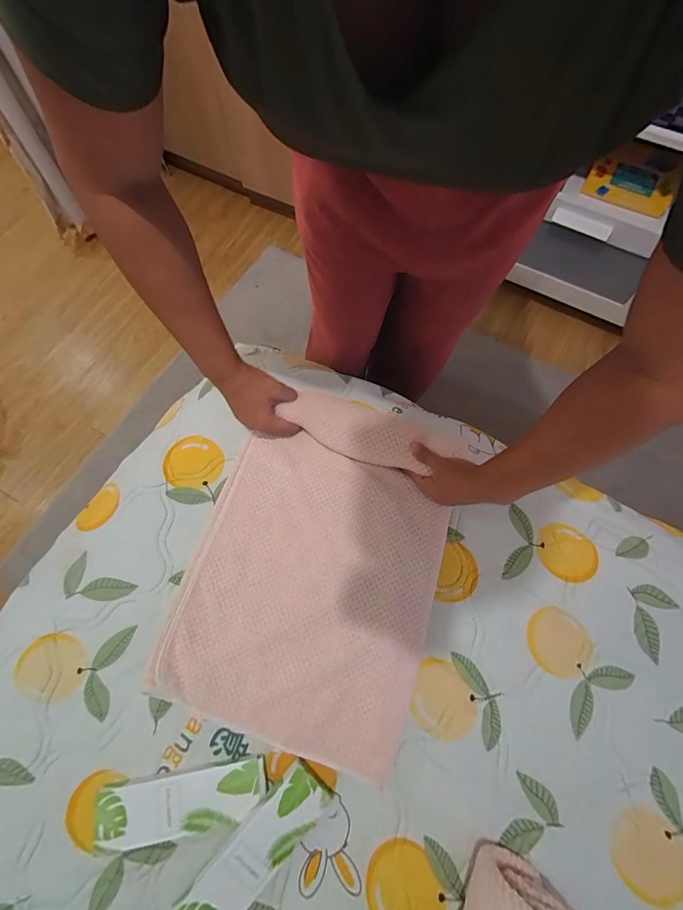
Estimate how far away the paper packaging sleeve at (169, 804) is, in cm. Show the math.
Edges: (95, 824), (265, 788)
Real size ≈ 19.9 cm
Apparent size = √((265 − 95)² + (824 − 788)²) = 174 px
Focal length ≈ 380 px
Depth = focal length × real size ÷ apparent size = 380 × 19.9 ÷ 174 = 43.5 cm
